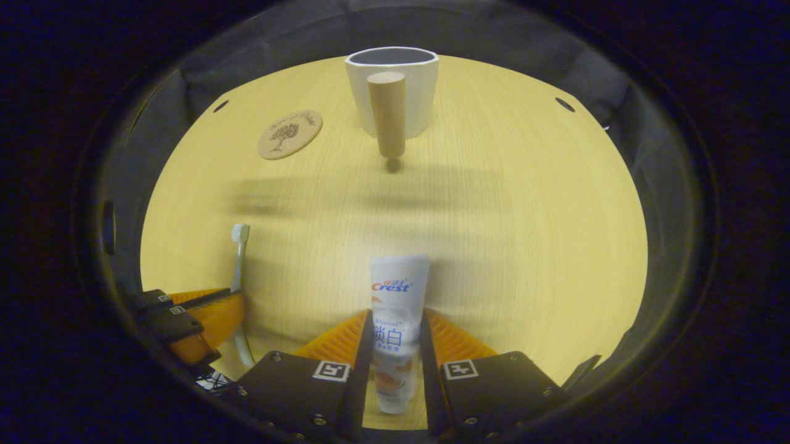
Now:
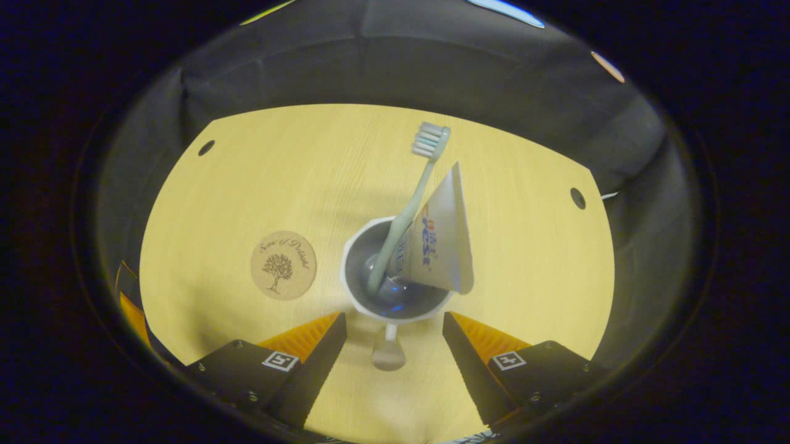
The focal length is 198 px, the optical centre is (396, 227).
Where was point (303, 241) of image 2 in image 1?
[312, 111]
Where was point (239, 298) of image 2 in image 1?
[238, 175]
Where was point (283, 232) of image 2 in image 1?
[295, 112]
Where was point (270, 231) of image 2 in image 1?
[282, 116]
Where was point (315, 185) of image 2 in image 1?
[324, 86]
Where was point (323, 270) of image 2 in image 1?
[328, 124]
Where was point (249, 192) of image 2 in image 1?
[266, 104]
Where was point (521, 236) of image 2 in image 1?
[512, 106]
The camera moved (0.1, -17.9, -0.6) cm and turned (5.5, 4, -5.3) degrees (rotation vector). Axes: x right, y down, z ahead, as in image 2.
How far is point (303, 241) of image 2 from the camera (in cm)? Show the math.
Same point in image 1: (312, 111)
Lens distortion: too large to triangulate
Estimated depth ≈ 21.1 cm
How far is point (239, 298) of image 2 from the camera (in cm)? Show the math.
Same point in image 1: (238, 175)
Lens distortion: too large to triangulate
Estimated depth ≈ 17.7 cm
